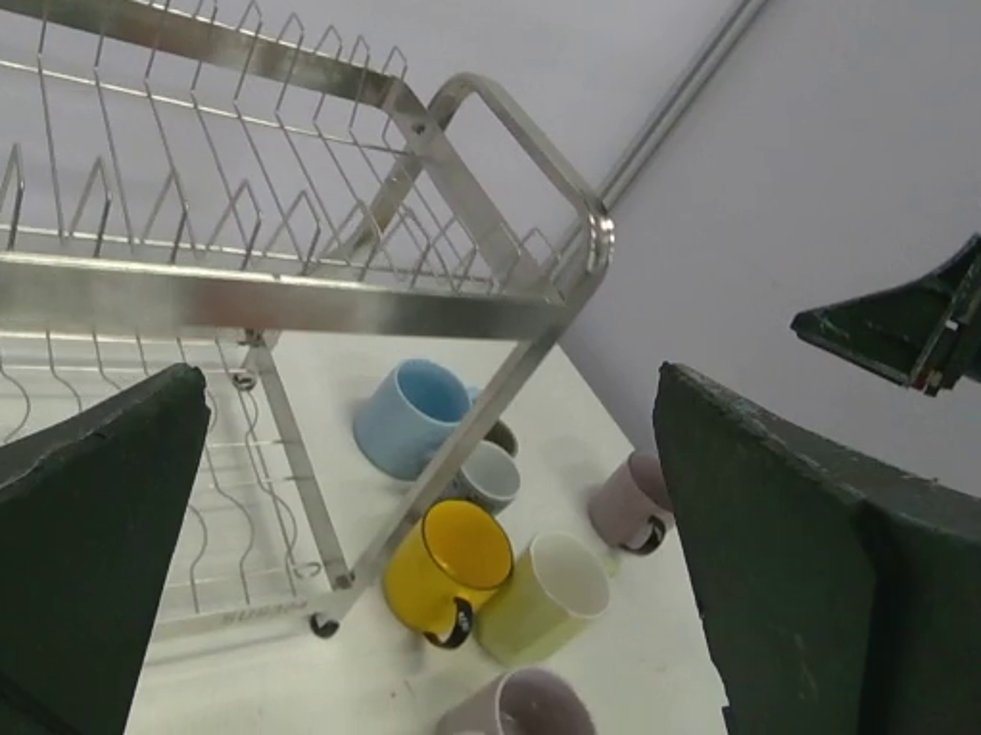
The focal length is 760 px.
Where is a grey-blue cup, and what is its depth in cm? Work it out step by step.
Pixel: (394, 436)
Endpoints: (372, 463), (446, 370)
Span in pixels = √((446 − 372)² + (463 − 370)²) = 119 px
True span ≈ 12.4 cm
Distance = focal length × true span / span in pixels = 760 × 12.4 / 119 = 79.2 cm
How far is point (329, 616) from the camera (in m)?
0.60
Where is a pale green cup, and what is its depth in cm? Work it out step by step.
Pixel: (555, 592)
Endpoints: (502, 663), (589, 548)
Span in pixels = √((589 − 502)² + (663 − 548)²) = 144 px
True span ≈ 12.6 cm
Distance = focal length × true span / span in pixels = 760 × 12.6 / 144 = 66.5 cm
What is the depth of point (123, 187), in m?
0.74
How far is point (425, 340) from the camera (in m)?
0.97
